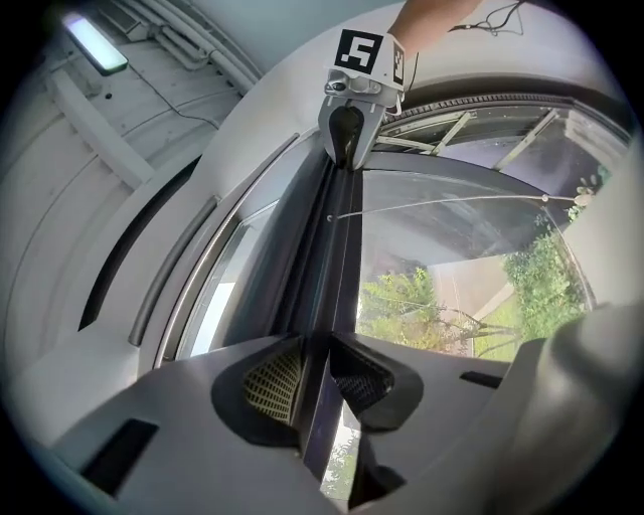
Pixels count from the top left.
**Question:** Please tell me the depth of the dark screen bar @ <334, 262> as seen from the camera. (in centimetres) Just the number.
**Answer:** 13.4

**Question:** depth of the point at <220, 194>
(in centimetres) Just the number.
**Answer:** 63.6

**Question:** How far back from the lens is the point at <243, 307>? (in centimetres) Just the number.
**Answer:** 11.5

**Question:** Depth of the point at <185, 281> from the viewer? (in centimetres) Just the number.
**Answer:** 12.8

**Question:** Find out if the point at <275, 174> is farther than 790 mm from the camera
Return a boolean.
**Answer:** false

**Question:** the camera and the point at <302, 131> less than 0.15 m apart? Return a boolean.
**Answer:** false

